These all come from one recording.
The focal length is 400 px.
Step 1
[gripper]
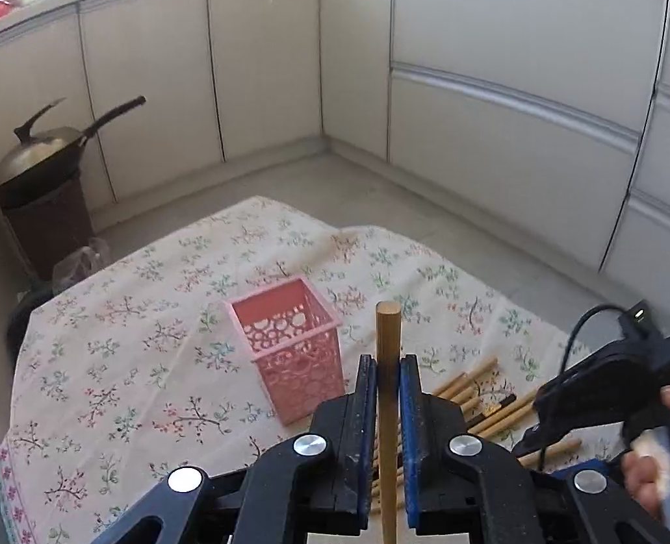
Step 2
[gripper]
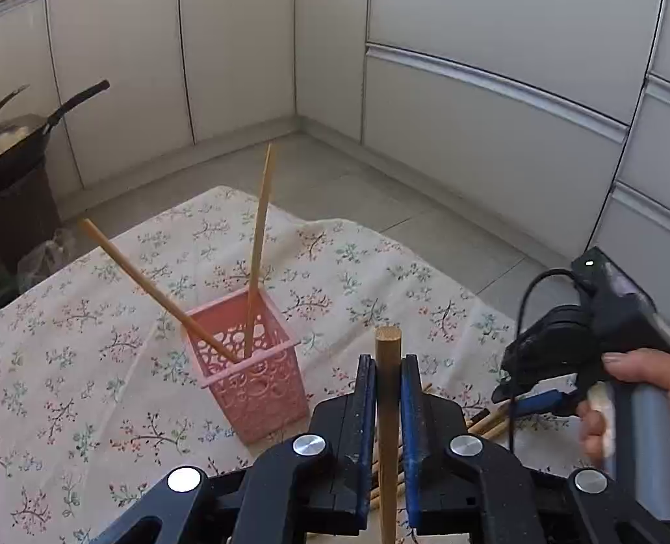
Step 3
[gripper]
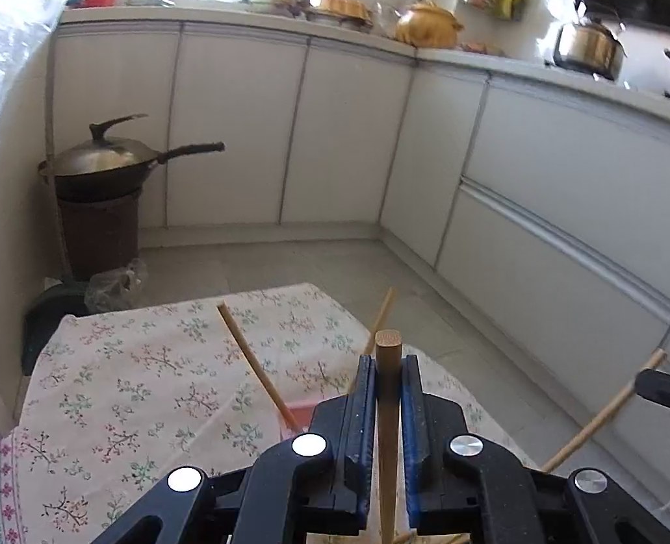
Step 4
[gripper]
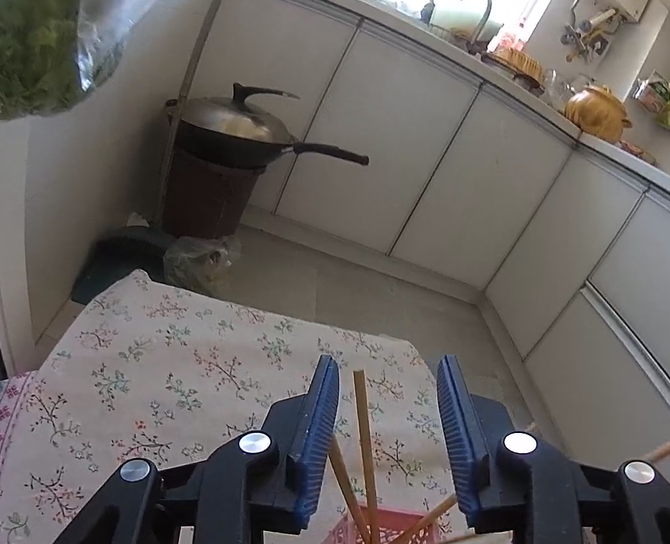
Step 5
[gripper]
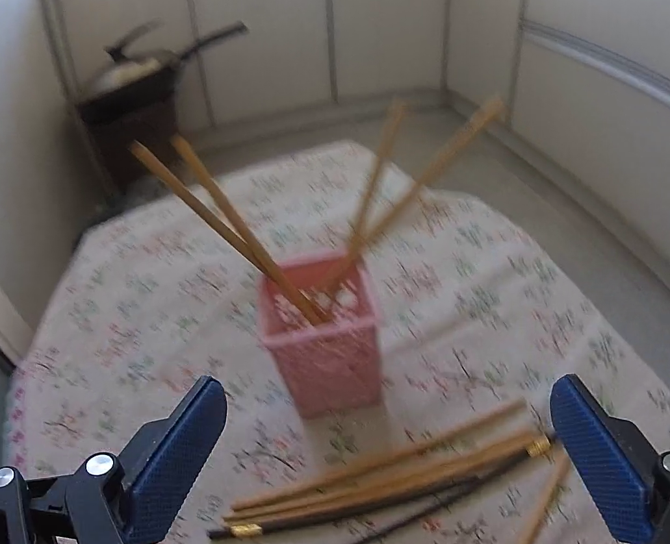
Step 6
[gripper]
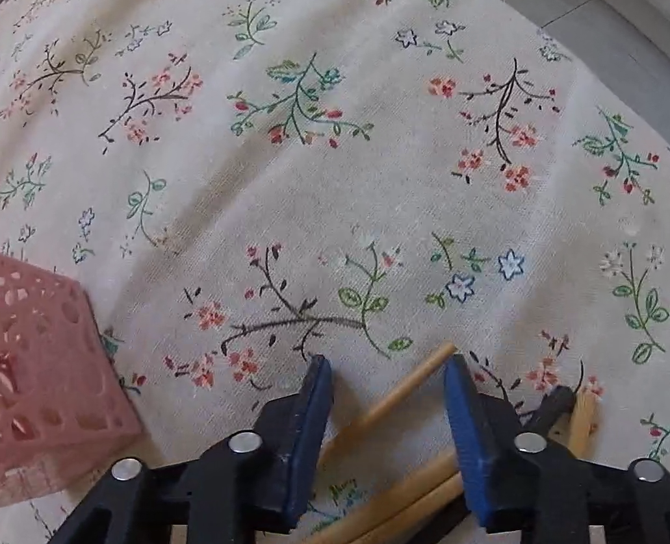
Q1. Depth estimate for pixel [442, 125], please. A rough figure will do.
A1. Approx. 134 millimeters.

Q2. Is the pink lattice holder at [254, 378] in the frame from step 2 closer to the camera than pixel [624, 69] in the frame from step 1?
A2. Yes.

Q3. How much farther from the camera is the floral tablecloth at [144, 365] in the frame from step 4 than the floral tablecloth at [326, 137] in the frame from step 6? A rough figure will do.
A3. 263 millimeters.

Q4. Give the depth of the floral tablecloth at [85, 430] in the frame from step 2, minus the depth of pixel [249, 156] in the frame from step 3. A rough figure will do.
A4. -920 millimeters.

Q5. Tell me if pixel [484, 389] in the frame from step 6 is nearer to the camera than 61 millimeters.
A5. No.

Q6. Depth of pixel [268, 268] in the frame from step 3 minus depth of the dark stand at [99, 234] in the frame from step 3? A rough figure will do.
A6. Approx. 404 millimeters.

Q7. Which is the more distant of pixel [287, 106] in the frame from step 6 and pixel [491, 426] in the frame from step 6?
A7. Pixel [287, 106] in the frame from step 6.

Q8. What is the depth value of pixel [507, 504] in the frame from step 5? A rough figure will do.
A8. Approx. 228 millimeters.

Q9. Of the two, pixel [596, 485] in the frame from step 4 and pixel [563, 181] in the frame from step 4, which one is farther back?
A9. Pixel [563, 181] in the frame from step 4.

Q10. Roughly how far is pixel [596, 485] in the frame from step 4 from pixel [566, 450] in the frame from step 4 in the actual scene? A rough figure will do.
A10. Approx. 1015 millimeters.

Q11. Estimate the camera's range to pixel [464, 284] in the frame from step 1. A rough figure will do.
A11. Approx. 481 millimeters.

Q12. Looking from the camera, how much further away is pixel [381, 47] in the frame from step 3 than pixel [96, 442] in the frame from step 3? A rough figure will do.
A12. Approx. 821 millimeters.

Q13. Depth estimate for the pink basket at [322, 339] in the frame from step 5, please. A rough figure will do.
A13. Approx. 238 millimeters.

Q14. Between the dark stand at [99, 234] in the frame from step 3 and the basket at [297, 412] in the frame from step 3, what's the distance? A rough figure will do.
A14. Approx. 815 millimeters.

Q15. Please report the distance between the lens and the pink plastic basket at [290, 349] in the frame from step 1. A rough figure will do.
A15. Approx. 298 millimeters.

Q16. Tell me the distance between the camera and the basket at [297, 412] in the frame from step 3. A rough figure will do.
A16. Approx. 353 millimeters.

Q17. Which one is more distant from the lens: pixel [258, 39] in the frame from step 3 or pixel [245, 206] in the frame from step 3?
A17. Pixel [245, 206] in the frame from step 3.

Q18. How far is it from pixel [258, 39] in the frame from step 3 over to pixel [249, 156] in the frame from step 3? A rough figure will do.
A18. Approx. 378 millimeters.

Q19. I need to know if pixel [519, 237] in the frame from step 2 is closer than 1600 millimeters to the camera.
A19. Yes.

